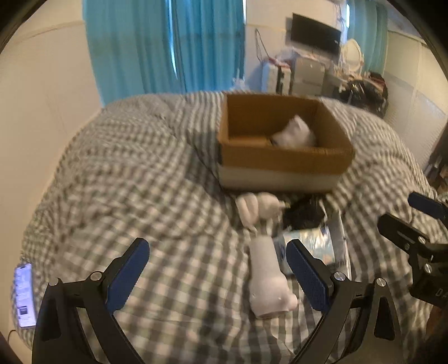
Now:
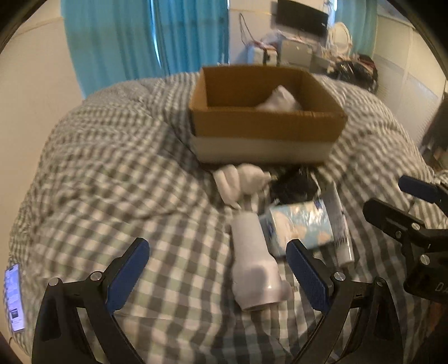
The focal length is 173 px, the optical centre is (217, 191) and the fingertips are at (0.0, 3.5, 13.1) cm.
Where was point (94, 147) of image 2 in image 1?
[124, 165]
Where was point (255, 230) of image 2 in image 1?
[269, 251]
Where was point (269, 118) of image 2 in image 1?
[286, 154]
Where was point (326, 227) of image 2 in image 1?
[329, 251]
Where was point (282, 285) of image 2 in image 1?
[289, 297]
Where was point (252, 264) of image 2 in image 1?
[266, 279]
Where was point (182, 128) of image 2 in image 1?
[205, 152]
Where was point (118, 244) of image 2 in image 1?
[156, 260]
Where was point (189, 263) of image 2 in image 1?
[216, 277]
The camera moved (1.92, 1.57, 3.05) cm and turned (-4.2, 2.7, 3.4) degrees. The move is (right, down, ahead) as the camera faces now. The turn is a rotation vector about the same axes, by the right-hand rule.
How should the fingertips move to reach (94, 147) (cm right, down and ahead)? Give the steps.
In image 1: (124, 165)
Lens distortion: too large to triangulate
Estimated depth ≈ 19.1 cm
Right of the camera ≈ -17.2 cm
Down from the camera ≈ -6.2 cm
From the fingertips = (right, down, depth) − fingertips = (-17.2, -6.2, 19.1) − (0.0, 3.5, 13.1) = (-17.2, -9.7, 6.0) cm
If I closed now, would that point be between the fingertips? no
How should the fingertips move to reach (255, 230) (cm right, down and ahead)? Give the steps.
In image 1: (269, 251)
Lens distortion: small
Corrected for the turn = (269, 251) rotated by (4.2, -2.7, -3.4) degrees = (262, 234)
Parallax in x = 262 − 255 = 7 px, too small to triangulate
Estimated depth ≈ 16.8 cm
Right of the camera ≈ 3.8 cm
Down from the camera ≈ 3.9 cm
From the fingertips = (right, down, depth) − fingertips = (3.8, 3.9, 16.8) − (0.0, 3.5, 13.1) = (3.8, 0.4, 3.7) cm
If I closed now, would that point be between the fingertips? no
